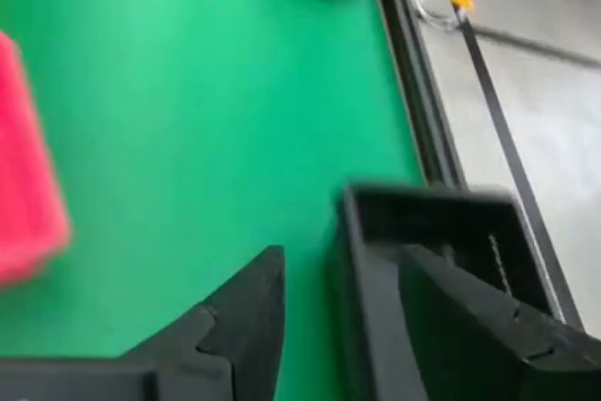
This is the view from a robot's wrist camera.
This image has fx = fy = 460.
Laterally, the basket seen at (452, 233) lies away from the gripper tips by 8.6 cm to the right.
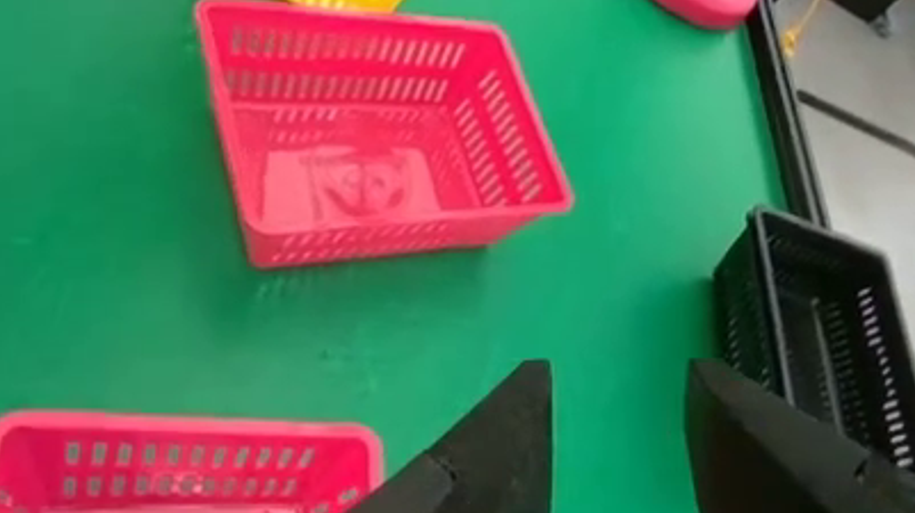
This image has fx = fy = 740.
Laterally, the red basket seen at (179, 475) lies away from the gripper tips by 13.1 cm to the left.
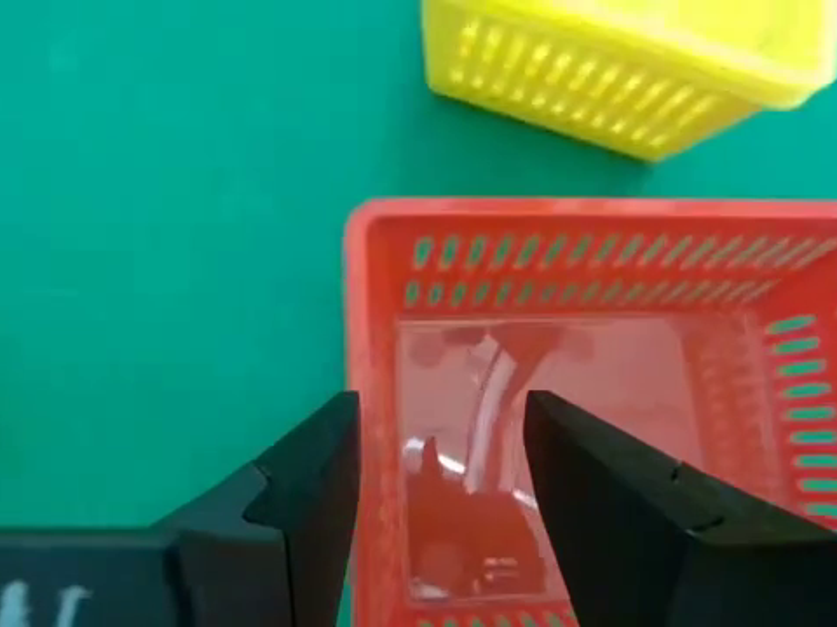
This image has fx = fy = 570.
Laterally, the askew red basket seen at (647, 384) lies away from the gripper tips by 7.2 cm to the right.
